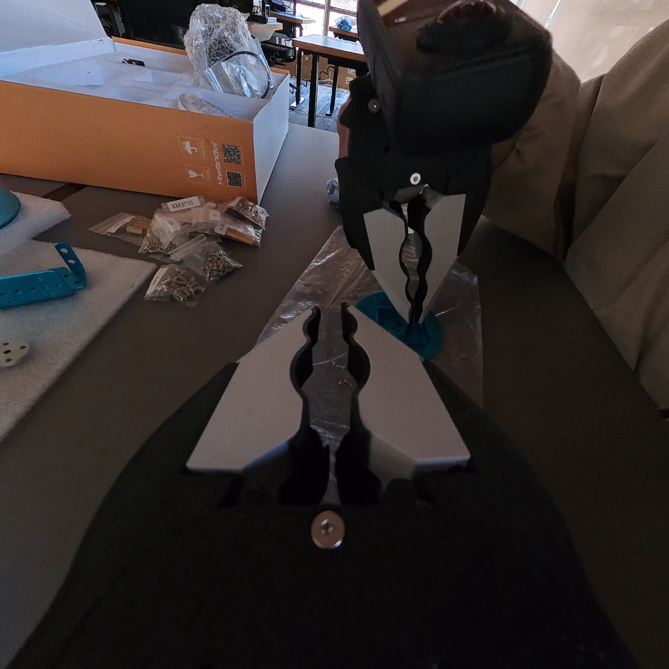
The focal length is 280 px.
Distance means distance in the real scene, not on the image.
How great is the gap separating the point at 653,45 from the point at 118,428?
510 millimetres

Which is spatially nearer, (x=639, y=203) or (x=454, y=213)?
(x=454, y=213)

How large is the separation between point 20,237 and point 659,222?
1.814 ft

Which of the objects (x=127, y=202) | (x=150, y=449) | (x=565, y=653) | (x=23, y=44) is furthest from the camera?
(x=23, y=44)

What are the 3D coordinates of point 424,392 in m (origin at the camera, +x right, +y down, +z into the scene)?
(0.027, 0.017, 0.083)

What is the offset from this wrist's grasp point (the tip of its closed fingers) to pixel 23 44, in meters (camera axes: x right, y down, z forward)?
(-0.380, -0.341, 0.191)

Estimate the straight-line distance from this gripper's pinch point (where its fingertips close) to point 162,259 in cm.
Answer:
19.8

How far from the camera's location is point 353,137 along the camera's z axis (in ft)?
0.49

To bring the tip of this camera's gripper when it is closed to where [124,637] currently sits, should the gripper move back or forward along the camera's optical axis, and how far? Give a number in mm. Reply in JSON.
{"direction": "back", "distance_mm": 114}

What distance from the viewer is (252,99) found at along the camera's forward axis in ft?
1.30

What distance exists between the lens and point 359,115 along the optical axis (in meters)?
0.15

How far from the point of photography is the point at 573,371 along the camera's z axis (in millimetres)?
246

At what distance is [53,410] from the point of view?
0.531ft

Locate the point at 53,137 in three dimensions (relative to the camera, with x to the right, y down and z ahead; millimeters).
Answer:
(-280, -196, 279)

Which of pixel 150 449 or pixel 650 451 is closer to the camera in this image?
pixel 150 449

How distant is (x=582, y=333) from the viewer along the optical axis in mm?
281

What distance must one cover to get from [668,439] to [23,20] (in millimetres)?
865

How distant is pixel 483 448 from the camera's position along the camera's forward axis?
68 millimetres

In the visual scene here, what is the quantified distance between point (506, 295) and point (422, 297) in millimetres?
148

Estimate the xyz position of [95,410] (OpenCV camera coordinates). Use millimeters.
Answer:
(-141, 45, 165)

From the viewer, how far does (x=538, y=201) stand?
11.61 inches

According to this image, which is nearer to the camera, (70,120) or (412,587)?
(412,587)

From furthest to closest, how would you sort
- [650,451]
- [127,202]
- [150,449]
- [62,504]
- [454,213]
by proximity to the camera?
[127,202]
[650,451]
[454,213]
[62,504]
[150,449]

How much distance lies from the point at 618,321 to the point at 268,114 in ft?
1.49

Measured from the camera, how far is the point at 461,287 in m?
0.30

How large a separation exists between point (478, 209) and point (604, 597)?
0.22 meters

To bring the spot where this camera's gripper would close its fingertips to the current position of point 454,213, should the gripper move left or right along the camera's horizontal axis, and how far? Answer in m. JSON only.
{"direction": "right", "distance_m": 0.076}
